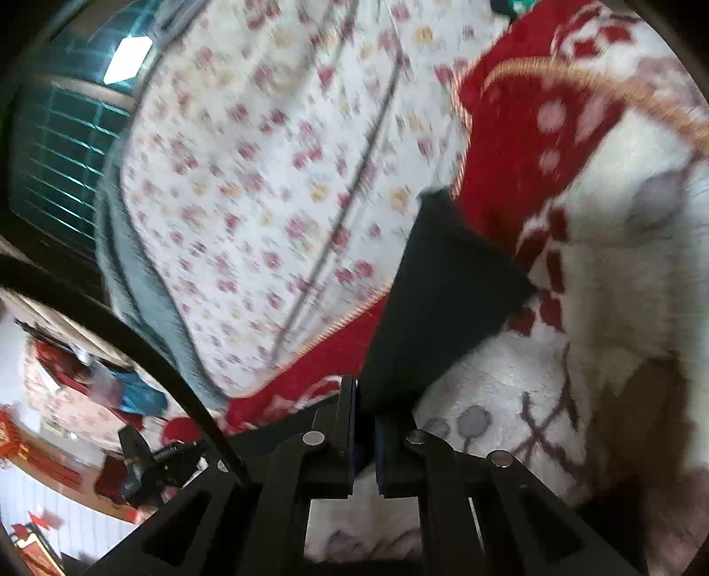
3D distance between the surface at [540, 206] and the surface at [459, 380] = 13.4 centimetres
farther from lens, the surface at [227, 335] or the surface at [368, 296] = The surface at [227, 335]
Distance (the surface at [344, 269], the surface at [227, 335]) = 28.7 centimetres
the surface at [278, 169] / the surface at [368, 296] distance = 20.7 centimetres
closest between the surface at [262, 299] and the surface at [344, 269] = The surface at [344, 269]
